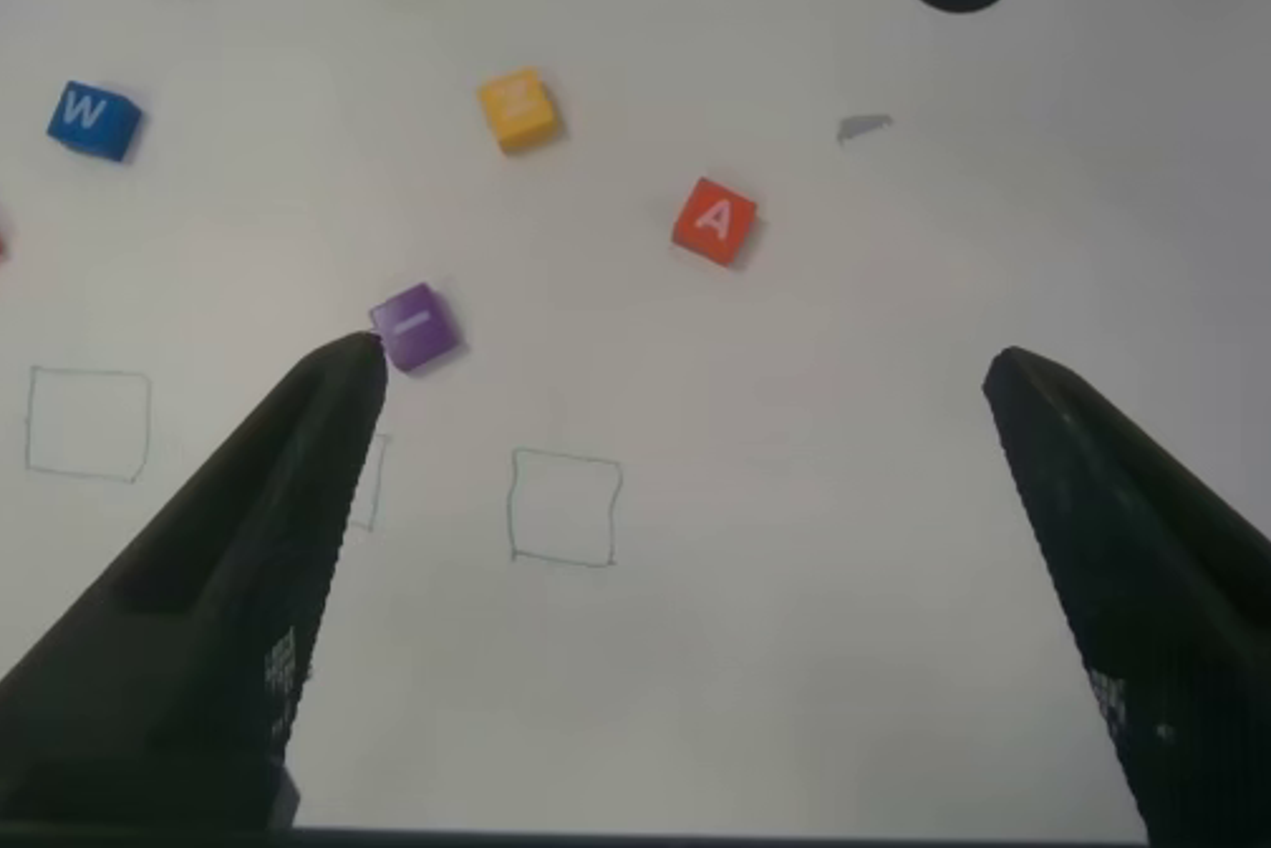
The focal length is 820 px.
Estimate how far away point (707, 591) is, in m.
0.369
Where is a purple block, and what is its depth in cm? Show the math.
Position in the image: (412, 316)
Edges: (399, 297), (430, 360)
Apparent size = √((430 - 399)² + (360 - 297)²) = 70 px
Real size ≈ 3.2 cm
Distance = focal length · real size / apparent size = 820 · 3.2 / 70 = 37.5 cm
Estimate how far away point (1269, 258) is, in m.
0.390
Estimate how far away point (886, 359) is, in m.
0.384
